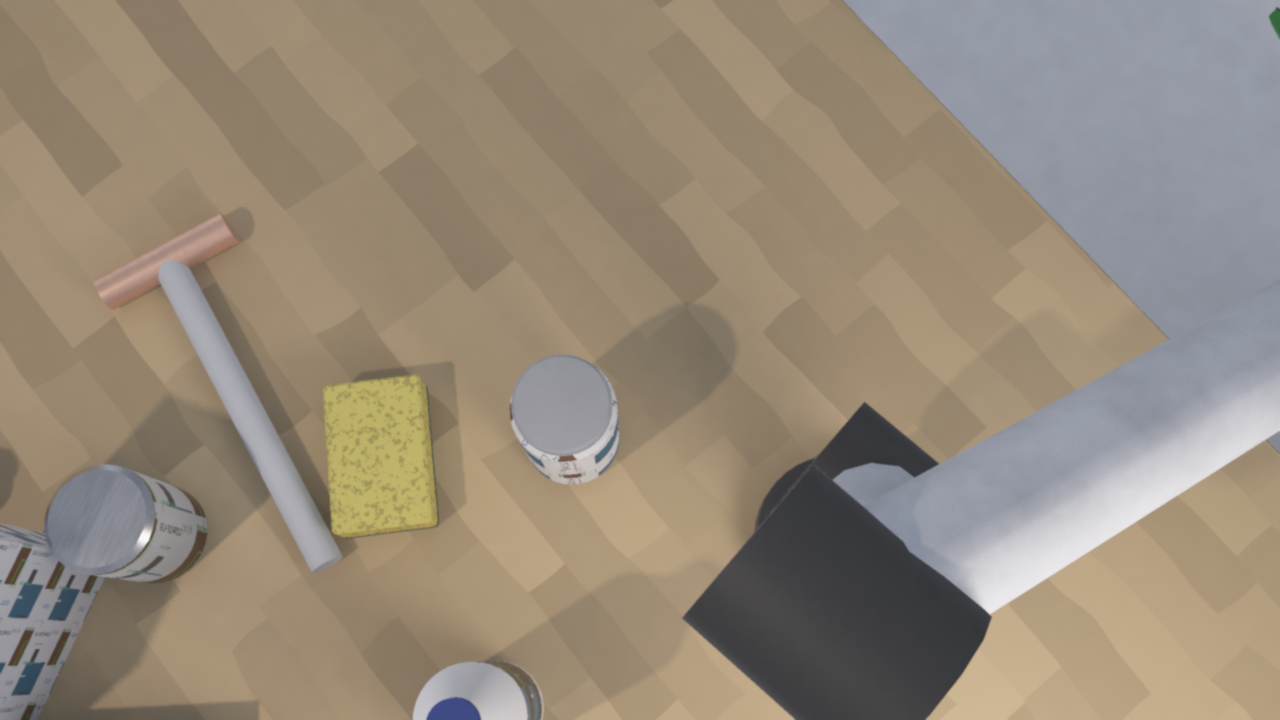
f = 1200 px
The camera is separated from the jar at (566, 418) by 79.3 cm.
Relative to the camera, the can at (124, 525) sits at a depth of 80.1 cm.
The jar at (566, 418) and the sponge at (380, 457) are 17.4 cm apart.
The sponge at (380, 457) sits 88.6 cm from the camera.
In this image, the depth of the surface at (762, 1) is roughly 101.7 cm.
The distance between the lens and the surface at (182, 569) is 88.7 cm.
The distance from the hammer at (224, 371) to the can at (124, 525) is 15.4 cm.
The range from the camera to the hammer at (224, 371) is 91.3 cm.
